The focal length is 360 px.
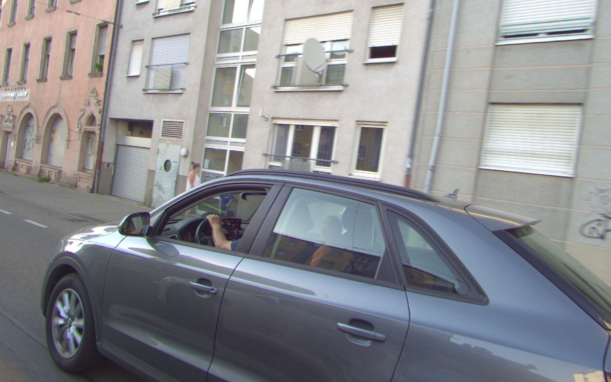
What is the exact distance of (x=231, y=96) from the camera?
13.2m

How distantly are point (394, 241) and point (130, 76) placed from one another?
1479 cm

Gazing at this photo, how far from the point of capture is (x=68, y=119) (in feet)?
56.0

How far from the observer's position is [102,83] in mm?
15344

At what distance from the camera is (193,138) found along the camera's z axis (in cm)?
1206

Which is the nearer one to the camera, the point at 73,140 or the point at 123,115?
the point at 123,115

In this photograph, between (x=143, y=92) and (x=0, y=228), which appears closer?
(x=0, y=228)

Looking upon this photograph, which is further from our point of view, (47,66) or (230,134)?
(47,66)

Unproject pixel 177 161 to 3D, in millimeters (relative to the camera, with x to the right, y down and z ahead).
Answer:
(-4305, -975, 12330)

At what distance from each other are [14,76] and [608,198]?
28012 millimetres

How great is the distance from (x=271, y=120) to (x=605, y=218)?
7893 millimetres

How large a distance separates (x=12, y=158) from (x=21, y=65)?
16.8 ft

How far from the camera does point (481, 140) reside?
283 inches

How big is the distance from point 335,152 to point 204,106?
554cm

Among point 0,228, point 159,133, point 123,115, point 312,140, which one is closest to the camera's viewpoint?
point 0,228

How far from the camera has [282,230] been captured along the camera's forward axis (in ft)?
11.0

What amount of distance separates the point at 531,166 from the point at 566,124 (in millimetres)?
935

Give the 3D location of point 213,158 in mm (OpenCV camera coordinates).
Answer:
(-3252, -1098, 12898)

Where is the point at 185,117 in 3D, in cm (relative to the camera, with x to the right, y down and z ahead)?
(-402, -236, 1225)

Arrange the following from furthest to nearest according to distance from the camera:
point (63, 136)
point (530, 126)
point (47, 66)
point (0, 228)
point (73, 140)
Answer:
point (47, 66) > point (63, 136) > point (73, 140) > point (0, 228) > point (530, 126)

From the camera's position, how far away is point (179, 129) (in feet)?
40.5

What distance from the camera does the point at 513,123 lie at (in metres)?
6.98

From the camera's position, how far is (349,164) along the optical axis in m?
8.80
